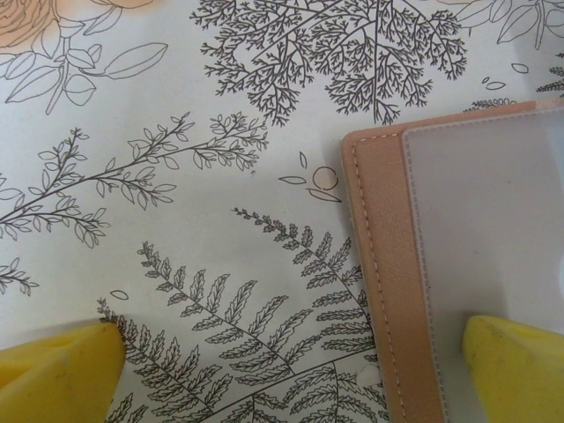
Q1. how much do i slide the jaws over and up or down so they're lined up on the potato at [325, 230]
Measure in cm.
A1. This photo doesn't show any potato.

